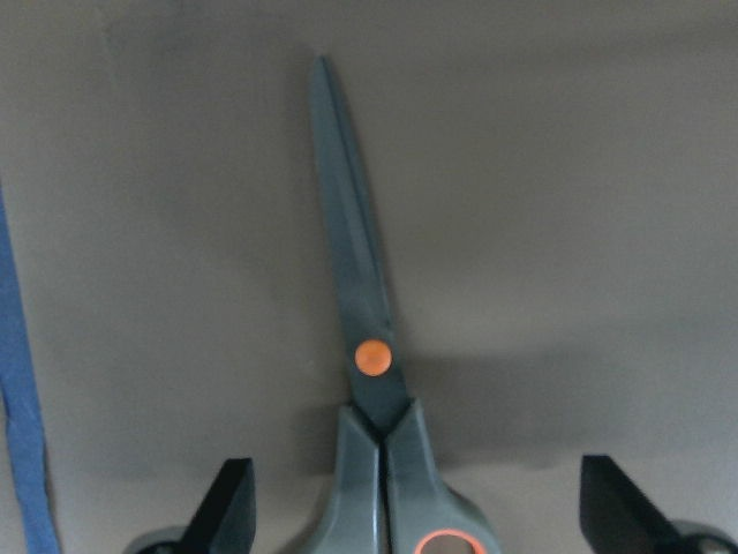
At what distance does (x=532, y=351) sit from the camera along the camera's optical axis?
160 millimetres

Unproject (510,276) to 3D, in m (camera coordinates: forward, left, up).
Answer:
(0.156, -0.040, 0.000)

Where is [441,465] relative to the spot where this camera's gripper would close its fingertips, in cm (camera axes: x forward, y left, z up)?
(0.4, -0.9, 0.0)

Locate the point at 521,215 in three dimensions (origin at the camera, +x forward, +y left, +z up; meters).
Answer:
(0.153, -0.042, 0.017)

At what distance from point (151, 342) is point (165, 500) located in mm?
49

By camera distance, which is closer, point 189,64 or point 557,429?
point 189,64

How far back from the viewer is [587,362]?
0.532 ft

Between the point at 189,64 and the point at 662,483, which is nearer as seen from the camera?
the point at 189,64

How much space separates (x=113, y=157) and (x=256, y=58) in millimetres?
47

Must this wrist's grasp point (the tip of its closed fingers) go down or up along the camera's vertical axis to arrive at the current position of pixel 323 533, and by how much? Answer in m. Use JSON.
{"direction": "down", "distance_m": 0.019}

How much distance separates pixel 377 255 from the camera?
15.1 cm

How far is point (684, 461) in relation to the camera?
0.170 meters

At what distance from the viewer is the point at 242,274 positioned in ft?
0.495

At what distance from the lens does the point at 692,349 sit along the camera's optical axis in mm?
164

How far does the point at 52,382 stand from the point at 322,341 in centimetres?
7.8

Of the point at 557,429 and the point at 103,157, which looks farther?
the point at 557,429

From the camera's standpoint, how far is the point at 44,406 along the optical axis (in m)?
0.153

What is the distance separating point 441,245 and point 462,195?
0.015m

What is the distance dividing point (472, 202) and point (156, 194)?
8.8cm

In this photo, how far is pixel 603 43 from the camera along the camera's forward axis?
0.147 meters

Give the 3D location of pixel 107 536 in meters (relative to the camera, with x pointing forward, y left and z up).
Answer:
(0.161, 0.081, -0.079)

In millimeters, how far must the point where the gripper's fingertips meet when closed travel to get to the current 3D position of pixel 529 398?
42

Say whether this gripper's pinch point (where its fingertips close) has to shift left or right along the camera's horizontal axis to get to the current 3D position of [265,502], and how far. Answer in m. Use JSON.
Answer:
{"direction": "left", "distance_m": 0.045}

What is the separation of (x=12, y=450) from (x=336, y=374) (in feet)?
0.318

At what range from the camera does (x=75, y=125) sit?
0.141 metres
